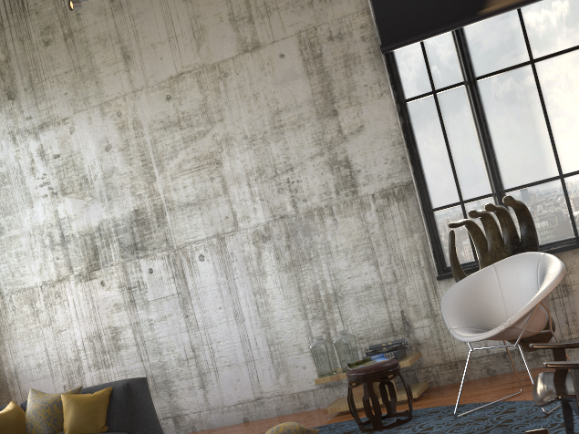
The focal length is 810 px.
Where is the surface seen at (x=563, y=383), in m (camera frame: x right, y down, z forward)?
(1.43, 0.87, 4.13)

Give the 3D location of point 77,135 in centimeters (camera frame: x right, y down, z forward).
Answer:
(-223, -86, 865)

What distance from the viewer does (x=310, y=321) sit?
25.3 feet

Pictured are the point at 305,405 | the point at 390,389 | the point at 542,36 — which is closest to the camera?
the point at 390,389

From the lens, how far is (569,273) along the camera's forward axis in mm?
6832

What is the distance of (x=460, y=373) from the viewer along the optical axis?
7.18 m

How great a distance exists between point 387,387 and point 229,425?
1.86 metres

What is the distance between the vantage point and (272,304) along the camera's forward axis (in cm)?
785

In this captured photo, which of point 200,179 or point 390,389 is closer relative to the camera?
point 390,389

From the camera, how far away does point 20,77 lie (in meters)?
8.91

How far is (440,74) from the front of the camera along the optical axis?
7340mm

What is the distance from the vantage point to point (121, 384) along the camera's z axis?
18.5 ft

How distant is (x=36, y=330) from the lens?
29.1 ft

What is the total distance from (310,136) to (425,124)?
3.57 feet

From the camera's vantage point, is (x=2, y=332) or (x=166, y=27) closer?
(x=166, y=27)

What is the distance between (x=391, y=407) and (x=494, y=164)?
2.37m

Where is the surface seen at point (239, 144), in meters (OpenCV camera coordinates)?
(-0.49, -0.71, 7.96)

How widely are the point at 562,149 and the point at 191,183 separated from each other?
357 centimetres

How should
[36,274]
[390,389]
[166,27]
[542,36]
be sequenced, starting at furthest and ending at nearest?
[36,274] → [166,27] → [542,36] → [390,389]

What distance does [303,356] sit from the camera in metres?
7.73

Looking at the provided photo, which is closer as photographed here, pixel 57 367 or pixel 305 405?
pixel 305 405

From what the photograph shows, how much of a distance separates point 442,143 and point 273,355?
2.60 meters

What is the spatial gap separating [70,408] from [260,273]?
2769 mm
